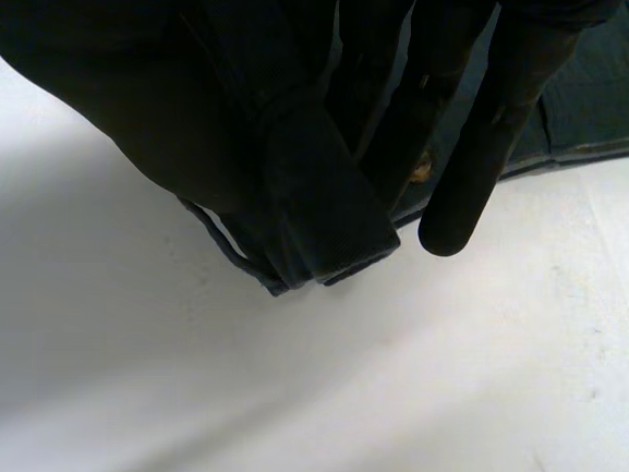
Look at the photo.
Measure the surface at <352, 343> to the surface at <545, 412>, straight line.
About 117 millimeters.
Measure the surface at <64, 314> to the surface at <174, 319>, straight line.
About 37 millimeters.
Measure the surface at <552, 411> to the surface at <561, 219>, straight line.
About 106 millimeters.
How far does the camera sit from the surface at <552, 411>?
About 219 millimeters.
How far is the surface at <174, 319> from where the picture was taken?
About 159 millimeters.
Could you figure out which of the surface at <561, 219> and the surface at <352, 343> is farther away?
The surface at <561, 219>.
